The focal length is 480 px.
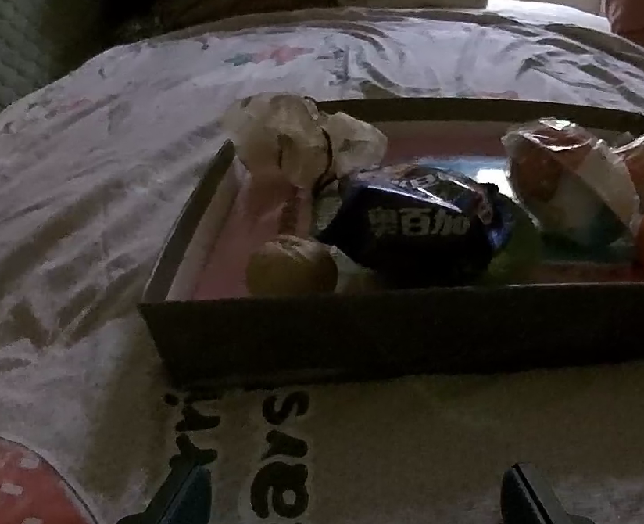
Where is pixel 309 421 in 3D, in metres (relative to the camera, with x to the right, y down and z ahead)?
(-0.004, 0.050, 0.147)

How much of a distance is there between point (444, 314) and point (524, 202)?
9.0 cm

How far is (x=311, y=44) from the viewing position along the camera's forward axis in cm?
62.5

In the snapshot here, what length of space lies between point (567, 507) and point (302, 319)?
3.85 inches

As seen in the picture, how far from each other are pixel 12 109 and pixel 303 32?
1.575ft

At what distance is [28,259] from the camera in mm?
254

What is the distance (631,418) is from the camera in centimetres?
13.1

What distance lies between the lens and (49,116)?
52.4 centimetres

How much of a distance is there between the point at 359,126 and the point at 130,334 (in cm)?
15.8

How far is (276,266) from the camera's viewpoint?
170mm

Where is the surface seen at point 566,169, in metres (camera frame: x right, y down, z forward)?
(0.101, -0.042, 0.183)

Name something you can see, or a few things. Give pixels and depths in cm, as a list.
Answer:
- small brownish fruit (291, 269): 16.9 cm
- dark blue snack bag (416, 228): 15.5 cm
- shallow dark cardboard box (486, 330): 14.8 cm
- crumpled white bag (291, 134): 23.9 cm

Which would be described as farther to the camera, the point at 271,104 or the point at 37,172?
the point at 37,172

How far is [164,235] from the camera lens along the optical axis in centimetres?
25.7

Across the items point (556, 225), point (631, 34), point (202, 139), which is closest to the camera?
point (556, 225)

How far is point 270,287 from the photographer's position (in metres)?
0.17

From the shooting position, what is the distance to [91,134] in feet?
1.42

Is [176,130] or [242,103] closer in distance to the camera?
[242,103]
